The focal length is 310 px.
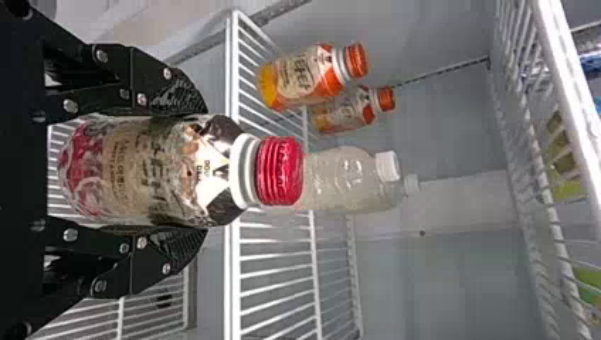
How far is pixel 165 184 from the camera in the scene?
156mm

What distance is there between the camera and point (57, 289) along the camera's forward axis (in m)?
0.098

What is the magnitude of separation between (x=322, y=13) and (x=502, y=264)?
459 millimetres

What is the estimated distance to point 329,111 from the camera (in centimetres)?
48.7

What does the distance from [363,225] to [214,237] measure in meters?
0.391

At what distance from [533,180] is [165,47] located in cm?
51.5

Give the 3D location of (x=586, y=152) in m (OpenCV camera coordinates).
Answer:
(0.169, -0.010, 0.184)

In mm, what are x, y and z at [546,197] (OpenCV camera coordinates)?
(253, 31, 320)

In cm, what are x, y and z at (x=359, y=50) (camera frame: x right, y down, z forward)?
(6.0, -13.2, 34.3)

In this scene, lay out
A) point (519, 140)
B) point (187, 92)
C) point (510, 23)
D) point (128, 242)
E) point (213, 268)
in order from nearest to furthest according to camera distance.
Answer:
point (128, 242), point (187, 92), point (510, 23), point (519, 140), point (213, 268)

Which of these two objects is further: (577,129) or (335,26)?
(335,26)

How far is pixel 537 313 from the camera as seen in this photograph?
44.4 cm

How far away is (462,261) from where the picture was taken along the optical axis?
50.2 cm

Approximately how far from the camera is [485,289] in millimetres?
480

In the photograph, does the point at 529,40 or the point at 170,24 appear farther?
the point at 170,24

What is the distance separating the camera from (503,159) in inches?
19.70

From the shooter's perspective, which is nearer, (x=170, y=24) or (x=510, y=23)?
(x=510, y=23)

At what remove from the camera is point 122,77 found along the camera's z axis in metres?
0.119

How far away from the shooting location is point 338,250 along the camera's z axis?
1.816 ft

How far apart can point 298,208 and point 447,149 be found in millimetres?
346

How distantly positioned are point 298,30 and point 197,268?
62.9cm

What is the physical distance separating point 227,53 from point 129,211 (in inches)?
9.70

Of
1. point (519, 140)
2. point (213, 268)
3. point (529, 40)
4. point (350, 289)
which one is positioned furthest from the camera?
point (213, 268)
